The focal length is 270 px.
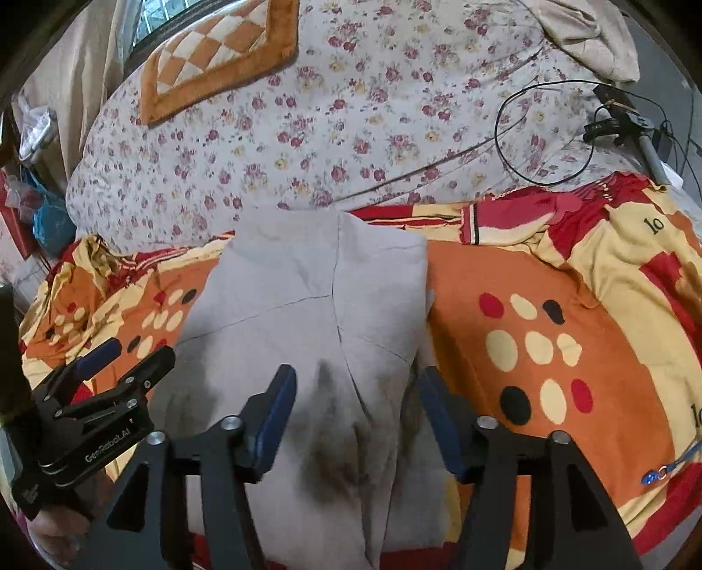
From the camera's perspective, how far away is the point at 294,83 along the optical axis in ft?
1.22

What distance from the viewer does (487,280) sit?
278mm

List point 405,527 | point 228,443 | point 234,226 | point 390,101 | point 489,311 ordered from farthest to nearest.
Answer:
1. point 234,226
2. point 390,101
3. point 489,311
4. point 405,527
5. point 228,443

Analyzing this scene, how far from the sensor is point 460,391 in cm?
19.6

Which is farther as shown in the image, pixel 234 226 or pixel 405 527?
pixel 234 226

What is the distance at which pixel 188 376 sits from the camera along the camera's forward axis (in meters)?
0.17

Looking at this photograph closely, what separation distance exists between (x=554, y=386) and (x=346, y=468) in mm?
188

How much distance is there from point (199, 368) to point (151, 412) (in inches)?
2.57

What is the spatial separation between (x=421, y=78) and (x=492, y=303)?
0.42 metres

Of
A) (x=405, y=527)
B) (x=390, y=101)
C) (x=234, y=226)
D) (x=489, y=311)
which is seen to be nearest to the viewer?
(x=405, y=527)

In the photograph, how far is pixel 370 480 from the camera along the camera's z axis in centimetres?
11.9

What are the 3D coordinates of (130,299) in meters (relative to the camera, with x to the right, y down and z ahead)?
(-0.439, -0.003, 0.390)

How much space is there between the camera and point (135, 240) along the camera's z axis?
0.50 metres

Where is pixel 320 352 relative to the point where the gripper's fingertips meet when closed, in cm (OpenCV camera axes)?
(-2.2, -0.6, 2.9)

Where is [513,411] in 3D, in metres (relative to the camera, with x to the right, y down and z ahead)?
(0.125, 0.088, 0.174)

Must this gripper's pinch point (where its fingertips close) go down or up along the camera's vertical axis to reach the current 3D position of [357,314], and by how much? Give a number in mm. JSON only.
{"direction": "up", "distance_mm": 28}

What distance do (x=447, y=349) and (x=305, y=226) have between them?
0.555ft

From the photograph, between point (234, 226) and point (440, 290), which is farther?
point (234, 226)

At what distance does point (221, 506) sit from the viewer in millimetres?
42

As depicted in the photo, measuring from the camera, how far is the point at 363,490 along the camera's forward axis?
0.12 metres

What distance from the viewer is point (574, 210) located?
0.26m

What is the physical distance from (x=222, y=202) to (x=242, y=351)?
397 millimetres

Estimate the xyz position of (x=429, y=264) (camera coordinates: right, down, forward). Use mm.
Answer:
(88, -43, 311)

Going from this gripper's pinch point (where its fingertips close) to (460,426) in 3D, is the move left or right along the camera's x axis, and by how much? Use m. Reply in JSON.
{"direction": "right", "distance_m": 0.032}

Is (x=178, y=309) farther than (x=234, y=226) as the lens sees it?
No

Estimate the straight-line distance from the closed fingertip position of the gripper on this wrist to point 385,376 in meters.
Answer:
0.03

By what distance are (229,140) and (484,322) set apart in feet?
1.75
